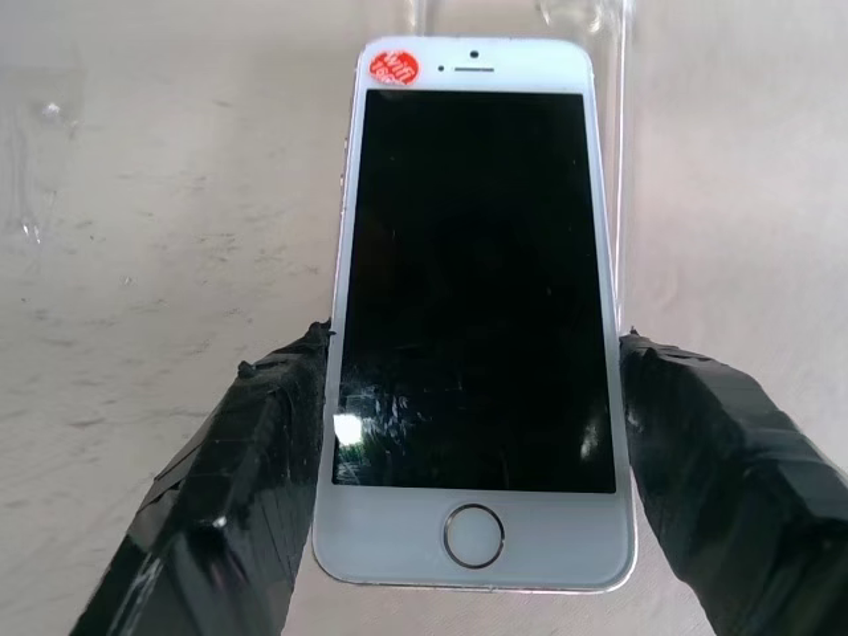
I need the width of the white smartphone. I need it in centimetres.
5
